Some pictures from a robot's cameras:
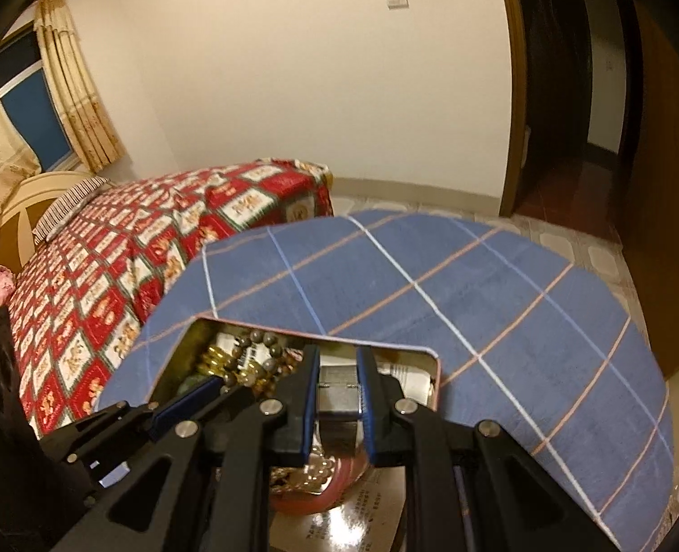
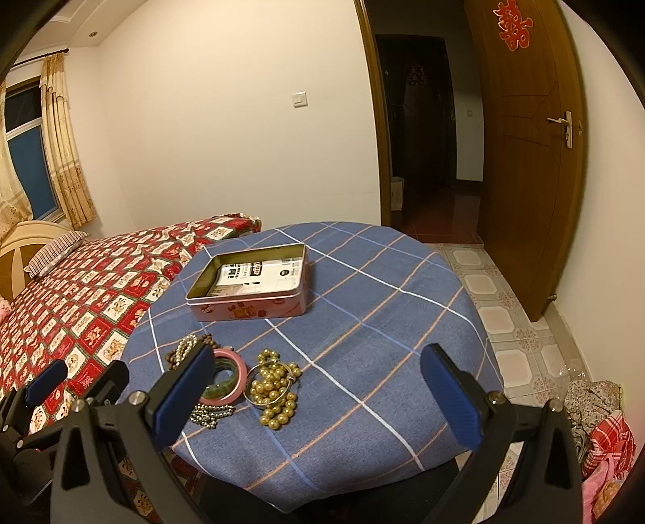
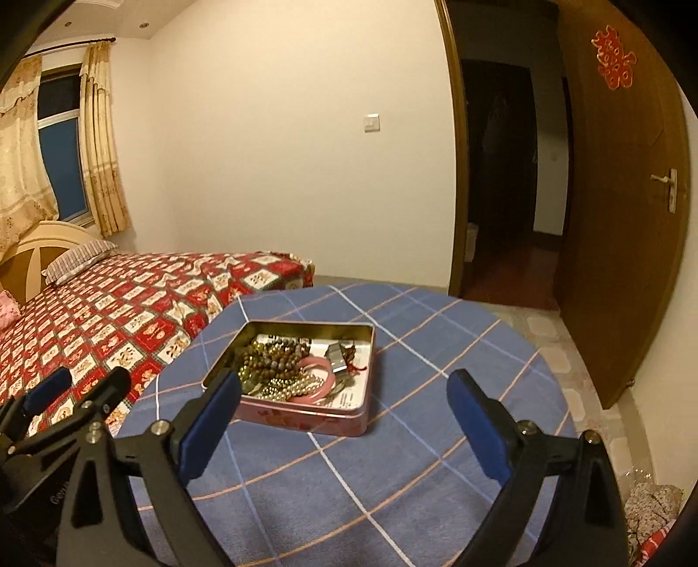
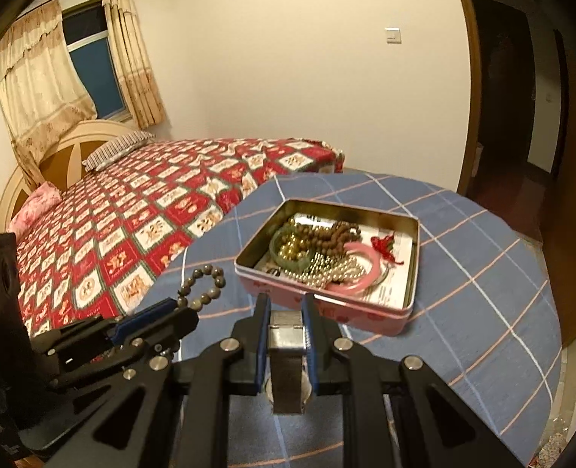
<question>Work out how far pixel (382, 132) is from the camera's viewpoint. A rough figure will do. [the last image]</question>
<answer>128 centimeters</answer>
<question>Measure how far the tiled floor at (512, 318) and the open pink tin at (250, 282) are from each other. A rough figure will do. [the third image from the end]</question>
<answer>126 centimeters</answer>
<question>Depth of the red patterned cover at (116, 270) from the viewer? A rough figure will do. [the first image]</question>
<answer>37 centimeters</answer>
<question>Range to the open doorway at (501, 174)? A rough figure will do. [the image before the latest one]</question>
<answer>227 centimeters</answer>
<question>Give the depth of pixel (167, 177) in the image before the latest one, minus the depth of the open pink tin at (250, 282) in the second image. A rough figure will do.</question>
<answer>133 centimeters</answer>
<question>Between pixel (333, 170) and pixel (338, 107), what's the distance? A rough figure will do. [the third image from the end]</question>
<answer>42 centimeters</answer>
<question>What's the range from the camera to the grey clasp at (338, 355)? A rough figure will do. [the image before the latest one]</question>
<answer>33 centimeters</answer>
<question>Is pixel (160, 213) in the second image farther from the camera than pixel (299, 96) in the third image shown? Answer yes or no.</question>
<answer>yes</answer>
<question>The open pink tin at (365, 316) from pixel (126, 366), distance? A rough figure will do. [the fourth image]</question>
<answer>20 centimeters</answer>
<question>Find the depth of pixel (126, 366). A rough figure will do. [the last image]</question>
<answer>8 centimeters</answer>
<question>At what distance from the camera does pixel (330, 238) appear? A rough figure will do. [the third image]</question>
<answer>163 centimeters</answer>
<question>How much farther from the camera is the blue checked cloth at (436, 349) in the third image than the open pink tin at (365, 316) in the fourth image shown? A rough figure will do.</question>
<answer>17 centimeters</answer>
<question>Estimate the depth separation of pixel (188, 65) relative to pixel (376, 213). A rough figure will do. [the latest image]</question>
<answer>144 centimeters</answer>
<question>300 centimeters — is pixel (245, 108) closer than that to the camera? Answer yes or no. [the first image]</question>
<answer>yes</answer>
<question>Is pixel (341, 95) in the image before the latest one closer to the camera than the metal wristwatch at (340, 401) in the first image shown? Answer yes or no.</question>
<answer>no</answer>
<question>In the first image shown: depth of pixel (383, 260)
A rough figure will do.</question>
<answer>27 centimeters</answer>
